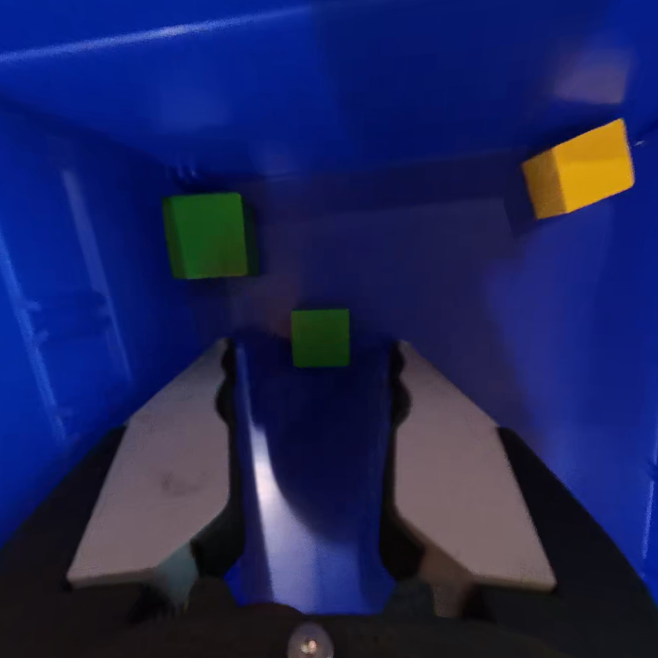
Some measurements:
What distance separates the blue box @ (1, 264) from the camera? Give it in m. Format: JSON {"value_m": 0.075}
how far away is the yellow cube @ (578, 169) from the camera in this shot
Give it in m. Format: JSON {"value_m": 0.128}
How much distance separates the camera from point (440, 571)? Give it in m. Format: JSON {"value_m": 0.061}
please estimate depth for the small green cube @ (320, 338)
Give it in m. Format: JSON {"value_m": 0.137}
